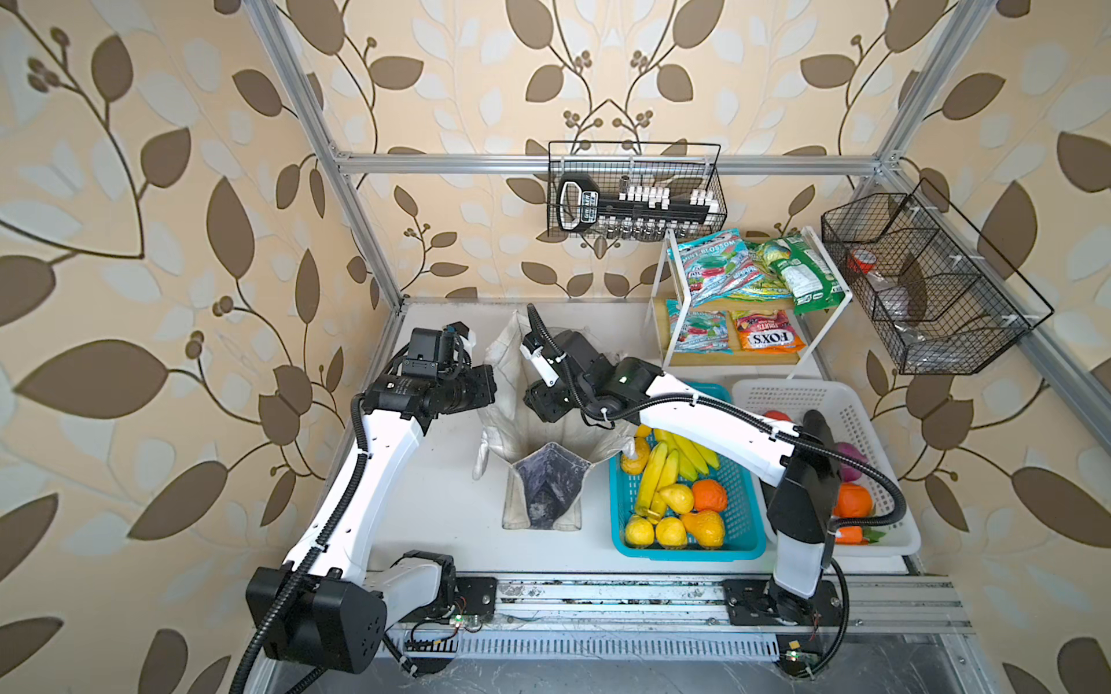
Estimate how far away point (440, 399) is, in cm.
56.8
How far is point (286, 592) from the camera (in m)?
0.373
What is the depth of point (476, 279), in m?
1.204
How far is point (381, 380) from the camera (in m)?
0.540
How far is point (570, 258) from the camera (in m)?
1.152
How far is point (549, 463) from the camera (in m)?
0.730
